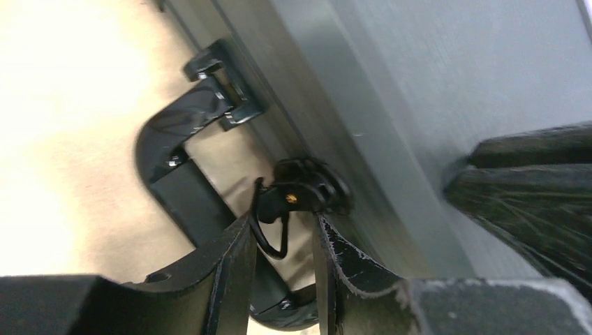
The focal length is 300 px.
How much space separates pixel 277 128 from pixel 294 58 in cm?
4.4

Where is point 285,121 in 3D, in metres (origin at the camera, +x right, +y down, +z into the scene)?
(-0.007, -0.021, 0.130)

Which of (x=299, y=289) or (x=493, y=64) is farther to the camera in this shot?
(x=299, y=289)

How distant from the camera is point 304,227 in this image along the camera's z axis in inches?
7.58

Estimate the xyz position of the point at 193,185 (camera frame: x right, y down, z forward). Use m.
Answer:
(-0.051, 0.008, 0.143)

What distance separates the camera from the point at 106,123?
0.146 m

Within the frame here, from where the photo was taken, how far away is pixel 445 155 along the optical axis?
0.112 meters

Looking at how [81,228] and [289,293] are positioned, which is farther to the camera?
[289,293]

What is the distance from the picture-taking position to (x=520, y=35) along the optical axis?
0.479 feet

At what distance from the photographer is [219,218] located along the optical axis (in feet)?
0.484

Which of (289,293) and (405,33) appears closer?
(405,33)

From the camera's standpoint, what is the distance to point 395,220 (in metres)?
0.114

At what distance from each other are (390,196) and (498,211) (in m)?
0.033

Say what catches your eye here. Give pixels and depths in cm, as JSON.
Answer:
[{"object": "case handle", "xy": [188, 133], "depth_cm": 13.5}, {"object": "black latch", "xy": [308, 192], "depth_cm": 13.4}]

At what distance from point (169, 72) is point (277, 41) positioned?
0.289 feet

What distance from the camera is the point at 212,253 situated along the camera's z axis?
92 millimetres

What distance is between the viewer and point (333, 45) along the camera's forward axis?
94mm

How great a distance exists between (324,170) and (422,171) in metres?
0.039
